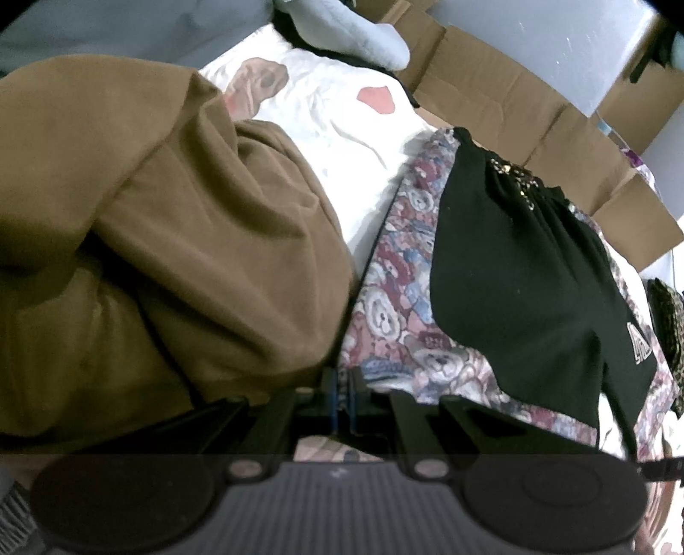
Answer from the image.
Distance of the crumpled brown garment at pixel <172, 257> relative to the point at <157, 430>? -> 8 cm
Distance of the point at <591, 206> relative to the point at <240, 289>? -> 77 cm
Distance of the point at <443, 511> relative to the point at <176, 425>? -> 7 cm
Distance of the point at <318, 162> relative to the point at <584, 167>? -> 60 cm
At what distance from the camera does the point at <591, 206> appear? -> 54 cm
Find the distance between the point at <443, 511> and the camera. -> 4 cm
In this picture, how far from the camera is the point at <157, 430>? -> 6 cm
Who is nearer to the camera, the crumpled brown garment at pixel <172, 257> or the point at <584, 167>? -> the crumpled brown garment at pixel <172, 257>
